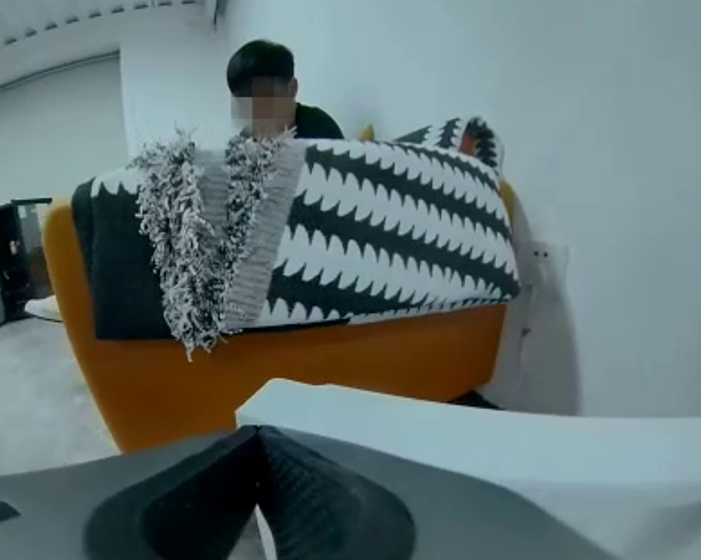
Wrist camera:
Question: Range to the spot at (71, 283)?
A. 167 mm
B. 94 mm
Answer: A

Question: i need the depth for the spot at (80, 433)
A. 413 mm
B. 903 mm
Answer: A

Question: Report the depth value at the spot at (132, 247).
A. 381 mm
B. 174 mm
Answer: B

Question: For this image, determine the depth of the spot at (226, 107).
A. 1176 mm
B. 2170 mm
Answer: B

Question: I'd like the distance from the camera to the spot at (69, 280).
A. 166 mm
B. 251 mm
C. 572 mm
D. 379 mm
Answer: A

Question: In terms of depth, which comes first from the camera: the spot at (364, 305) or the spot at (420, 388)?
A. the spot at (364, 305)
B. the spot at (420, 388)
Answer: A

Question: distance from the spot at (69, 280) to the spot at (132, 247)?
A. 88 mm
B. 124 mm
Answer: A

